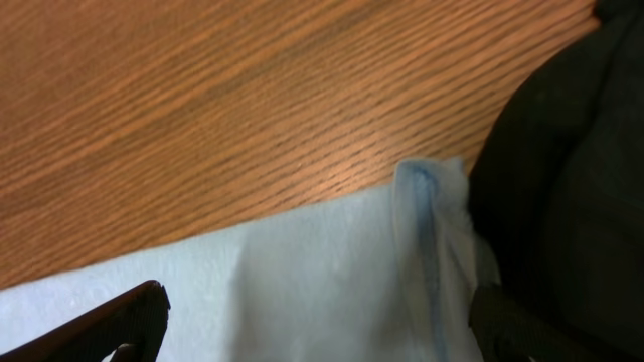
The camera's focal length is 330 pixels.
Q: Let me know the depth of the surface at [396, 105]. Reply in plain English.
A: 13.2 cm.
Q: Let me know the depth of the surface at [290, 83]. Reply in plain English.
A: 14.4 cm.
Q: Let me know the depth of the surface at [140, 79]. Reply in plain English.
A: 16.2 cm.
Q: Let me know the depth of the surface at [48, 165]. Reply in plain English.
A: 16.8 cm.
